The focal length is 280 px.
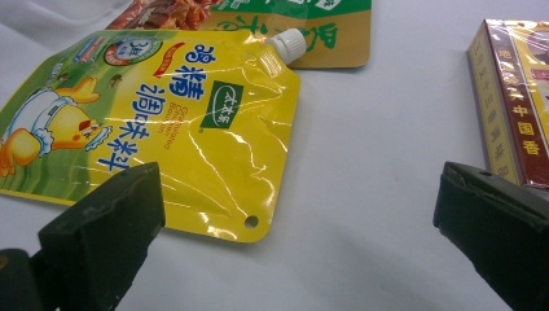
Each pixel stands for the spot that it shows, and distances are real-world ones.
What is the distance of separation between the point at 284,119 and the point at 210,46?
0.074 m

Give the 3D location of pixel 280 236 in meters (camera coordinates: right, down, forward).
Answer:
(0.003, 0.040, 0.139)

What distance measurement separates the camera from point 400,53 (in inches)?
7.93

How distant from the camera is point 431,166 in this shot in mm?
151

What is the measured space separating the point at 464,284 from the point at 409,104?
103 mm

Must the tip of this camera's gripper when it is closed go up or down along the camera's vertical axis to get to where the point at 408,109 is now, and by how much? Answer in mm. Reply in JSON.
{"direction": "up", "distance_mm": 35}

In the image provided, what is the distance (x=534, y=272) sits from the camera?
0.060 meters

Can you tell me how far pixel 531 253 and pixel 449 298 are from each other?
0.071m

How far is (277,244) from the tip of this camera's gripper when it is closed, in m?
0.044

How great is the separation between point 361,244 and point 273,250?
4.2 centimetres

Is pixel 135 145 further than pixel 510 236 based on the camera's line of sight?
Yes

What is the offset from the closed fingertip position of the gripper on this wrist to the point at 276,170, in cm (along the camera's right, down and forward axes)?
(-0.7, 0.2, 3.7)

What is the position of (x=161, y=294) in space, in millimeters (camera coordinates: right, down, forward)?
(-52, 64, 129)

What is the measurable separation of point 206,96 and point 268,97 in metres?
0.037

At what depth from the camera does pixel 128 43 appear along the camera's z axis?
20.4cm

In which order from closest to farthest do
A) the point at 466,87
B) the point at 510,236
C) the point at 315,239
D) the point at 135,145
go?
the point at 510,236 → the point at 315,239 → the point at 135,145 → the point at 466,87

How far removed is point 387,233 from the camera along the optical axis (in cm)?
13.4

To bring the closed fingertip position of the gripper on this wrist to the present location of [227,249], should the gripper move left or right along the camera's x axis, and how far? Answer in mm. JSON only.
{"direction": "left", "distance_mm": 32}

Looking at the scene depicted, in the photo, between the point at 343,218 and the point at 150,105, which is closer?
the point at 343,218

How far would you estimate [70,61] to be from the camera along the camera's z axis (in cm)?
19.9

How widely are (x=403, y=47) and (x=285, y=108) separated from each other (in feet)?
0.356

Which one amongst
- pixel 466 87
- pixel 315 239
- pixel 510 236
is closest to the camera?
pixel 510 236

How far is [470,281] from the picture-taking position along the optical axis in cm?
11.9

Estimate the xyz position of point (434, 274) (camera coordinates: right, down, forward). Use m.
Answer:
(0.070, 0.052, 0.122)

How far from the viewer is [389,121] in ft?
0.557

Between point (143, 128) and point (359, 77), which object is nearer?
point (143, 128)

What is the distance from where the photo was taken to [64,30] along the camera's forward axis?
0.889 feet
